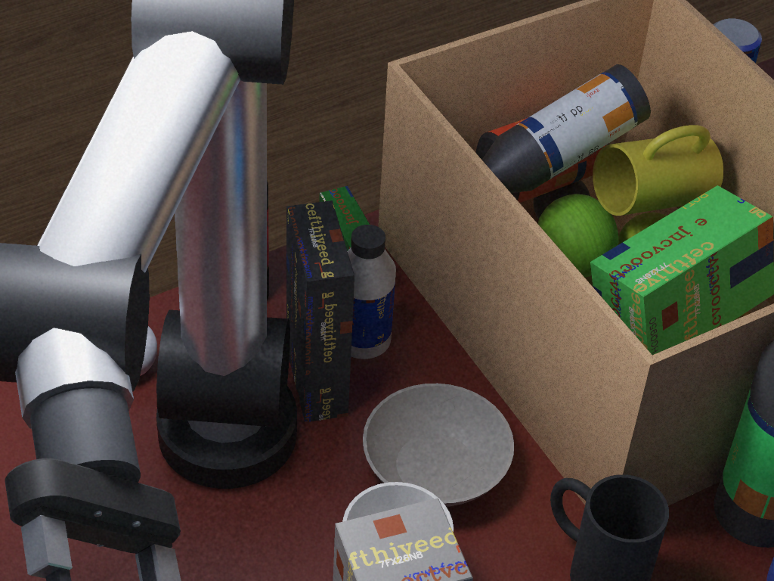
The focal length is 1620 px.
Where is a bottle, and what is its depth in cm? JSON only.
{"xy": [568, 130], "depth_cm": 145.5}
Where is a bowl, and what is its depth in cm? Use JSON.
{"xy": [439, 441], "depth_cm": 142.6}
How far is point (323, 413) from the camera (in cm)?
143.4
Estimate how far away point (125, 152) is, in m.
1.06
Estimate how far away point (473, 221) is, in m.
1.40
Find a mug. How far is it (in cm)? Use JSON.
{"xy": [657, 171], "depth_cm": 147.5}
